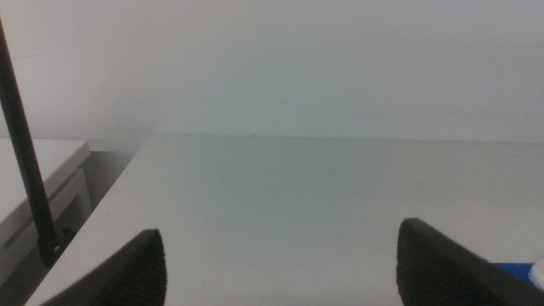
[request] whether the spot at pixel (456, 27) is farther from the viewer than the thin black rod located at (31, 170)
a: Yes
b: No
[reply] a
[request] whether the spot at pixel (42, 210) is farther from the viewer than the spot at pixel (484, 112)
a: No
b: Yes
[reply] a
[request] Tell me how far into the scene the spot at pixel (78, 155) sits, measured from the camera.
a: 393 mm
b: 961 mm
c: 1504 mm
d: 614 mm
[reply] d
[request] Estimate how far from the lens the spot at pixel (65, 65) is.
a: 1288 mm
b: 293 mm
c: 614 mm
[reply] c
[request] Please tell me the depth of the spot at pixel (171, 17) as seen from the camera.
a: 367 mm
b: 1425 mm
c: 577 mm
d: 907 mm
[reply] c
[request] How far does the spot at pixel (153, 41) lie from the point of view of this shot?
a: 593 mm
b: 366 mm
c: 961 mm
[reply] a
